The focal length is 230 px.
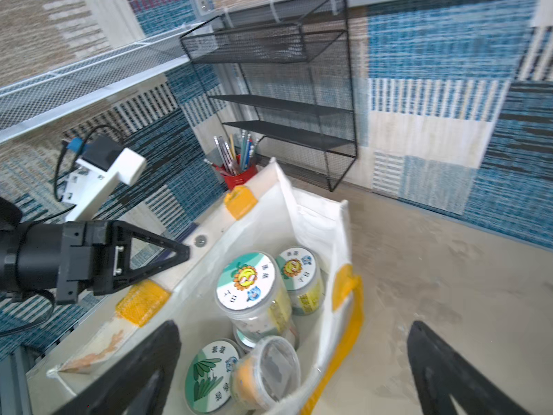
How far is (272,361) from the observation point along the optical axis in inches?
10.97

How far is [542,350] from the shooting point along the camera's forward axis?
11.52 inches

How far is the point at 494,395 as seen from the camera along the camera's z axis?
5.7cm

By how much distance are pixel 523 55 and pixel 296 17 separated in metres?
0.35

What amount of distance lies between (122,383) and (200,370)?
11.95 inches

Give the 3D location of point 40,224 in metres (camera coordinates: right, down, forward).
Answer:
(-0.216, 0.015, 0.232)

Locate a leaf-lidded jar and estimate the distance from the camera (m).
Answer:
(209,373), 0.317 m

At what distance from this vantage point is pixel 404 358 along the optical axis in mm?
333

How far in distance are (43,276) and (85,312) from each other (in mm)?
507

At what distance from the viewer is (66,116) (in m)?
0.50

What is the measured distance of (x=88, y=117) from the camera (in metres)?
0.52

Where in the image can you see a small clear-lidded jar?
(267, 367)

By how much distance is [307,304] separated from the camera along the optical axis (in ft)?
1.27

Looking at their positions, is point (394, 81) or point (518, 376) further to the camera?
point (394, 81)

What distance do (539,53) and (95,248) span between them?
0.55 metres

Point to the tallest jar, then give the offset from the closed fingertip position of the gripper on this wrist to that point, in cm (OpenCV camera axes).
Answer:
[245,284], offset (-4.5, 3.8, 19.8)

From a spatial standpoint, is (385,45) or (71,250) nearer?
(71,250)

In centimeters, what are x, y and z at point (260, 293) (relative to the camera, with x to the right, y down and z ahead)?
(-1.8, 9.4, 27.8)

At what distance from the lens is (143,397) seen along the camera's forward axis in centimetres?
8.5

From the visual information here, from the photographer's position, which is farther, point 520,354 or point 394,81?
point 394,81
